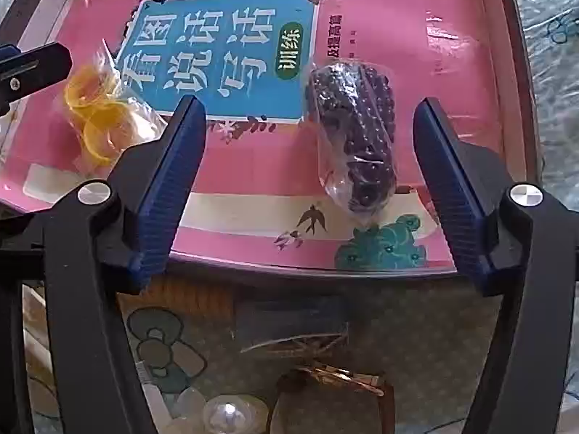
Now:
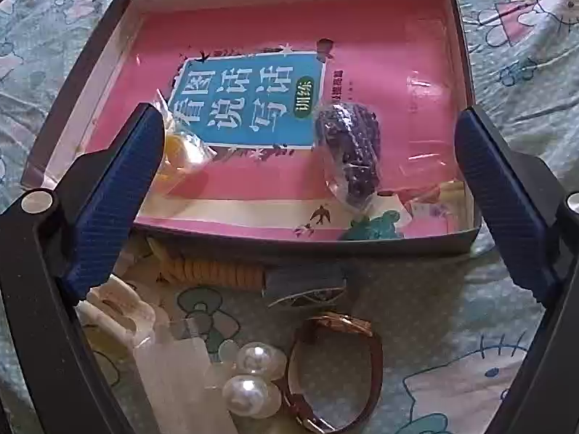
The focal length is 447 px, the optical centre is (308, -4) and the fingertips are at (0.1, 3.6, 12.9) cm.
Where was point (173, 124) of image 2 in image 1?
[120, 87]
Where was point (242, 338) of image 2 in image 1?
[209, 380]
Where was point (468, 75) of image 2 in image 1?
[515, 25]
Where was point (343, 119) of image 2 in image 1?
[344, 88]
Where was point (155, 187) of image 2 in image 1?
[92, 170]
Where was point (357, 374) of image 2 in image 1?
[361, 431]
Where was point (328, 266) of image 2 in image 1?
[323, 294]
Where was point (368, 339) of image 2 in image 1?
[377, 397]
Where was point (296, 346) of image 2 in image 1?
[279, 398]
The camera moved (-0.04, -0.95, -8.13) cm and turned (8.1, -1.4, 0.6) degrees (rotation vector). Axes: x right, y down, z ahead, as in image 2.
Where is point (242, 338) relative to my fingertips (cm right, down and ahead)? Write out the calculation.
Same point in image 1: (209, 380)
Lens distortion: too large to triangulate
Depth by eye: about 19.3 cm
Right of the camera: about -3.7 cm
Down from the camera: about 19.0 cm
Offset = (right, down, depth) - fingertips = (-3.7, 19.0, 19.3) - (0.1, 3.6, 12.9) = (-3.8, 15.4, 6.4) cm
Is that point where the fingertips would close? no
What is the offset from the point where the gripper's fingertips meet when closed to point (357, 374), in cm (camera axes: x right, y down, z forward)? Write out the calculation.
Same point in image 1: (361, 431)
Lens distortion: too large to triangulate
Depth by eye: about 16.6 cm
Right of the camera: about 2.5 cm
Down from the camera: about 19.3 cm
Offset = (right, down, depth) - fingertips = (2.5, 19.3, 16.6) - (0.1, 3.6, 12.9) = (2.4, 15.7, 3.7) cm
Is that point where the fingertips would close? no
